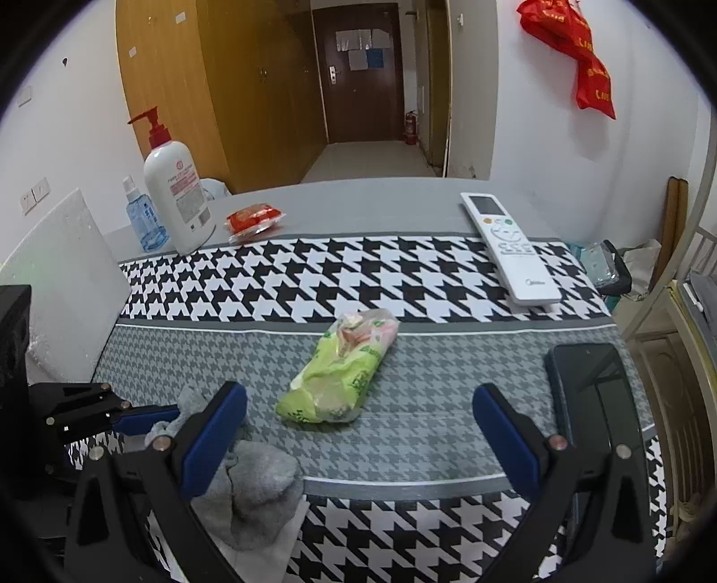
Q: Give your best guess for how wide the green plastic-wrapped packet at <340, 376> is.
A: 3.7 centimeters
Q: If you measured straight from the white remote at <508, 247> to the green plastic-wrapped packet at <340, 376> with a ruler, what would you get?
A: 19.7 centimeters
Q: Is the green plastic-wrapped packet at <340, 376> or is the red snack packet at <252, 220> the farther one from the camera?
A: The red snack packet
